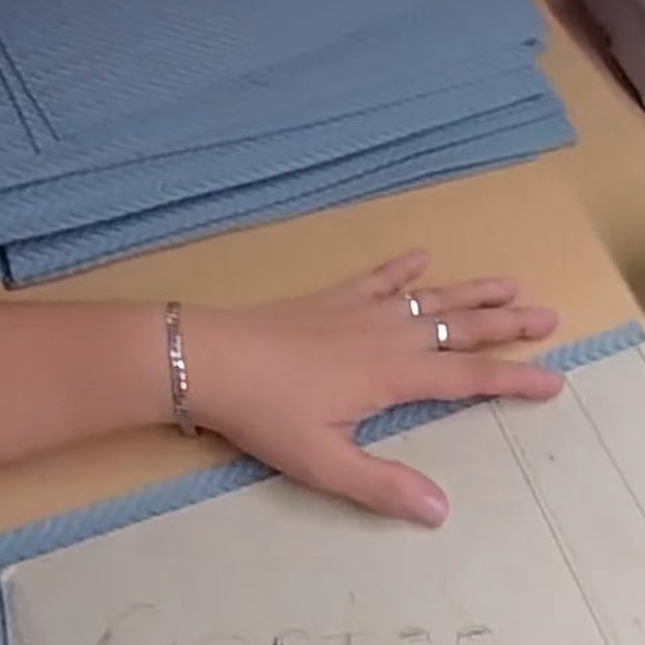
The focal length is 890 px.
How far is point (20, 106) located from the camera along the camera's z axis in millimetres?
479

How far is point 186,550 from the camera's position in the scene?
379 millimetres

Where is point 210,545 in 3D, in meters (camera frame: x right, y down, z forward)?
(-0.044, 0.089, 0.380)

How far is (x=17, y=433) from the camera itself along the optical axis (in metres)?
0.385

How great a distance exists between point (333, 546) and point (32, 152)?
245 mm

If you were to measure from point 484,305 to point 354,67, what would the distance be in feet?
0.545

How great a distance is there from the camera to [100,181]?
459 mm

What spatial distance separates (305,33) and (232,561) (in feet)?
0.960

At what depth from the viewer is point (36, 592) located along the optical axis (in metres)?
0.371

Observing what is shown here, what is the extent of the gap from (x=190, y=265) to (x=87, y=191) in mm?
61

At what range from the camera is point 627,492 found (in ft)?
1.236

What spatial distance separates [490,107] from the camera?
0.489 metres

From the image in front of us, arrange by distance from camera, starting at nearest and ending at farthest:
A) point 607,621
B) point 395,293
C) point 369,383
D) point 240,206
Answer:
1. point 607,621
2. point 369,383
3. point 395,293
4. point 240,206

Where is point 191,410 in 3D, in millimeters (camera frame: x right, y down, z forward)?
(-52, 35, 380)

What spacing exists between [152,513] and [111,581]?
0.098ft

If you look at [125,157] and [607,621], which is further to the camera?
[125,157]

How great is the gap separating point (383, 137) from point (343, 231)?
5.6 cm

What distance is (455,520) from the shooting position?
0.374 meters

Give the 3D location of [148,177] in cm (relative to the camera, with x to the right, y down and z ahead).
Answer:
(-8.7, -7.4, 46.2)

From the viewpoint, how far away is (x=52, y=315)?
15.38 inches

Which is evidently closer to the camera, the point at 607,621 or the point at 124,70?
the point at 607,621

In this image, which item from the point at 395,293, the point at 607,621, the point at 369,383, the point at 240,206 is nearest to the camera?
the point at 607,621

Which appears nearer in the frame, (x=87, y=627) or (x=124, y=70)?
(x=87, y=627)
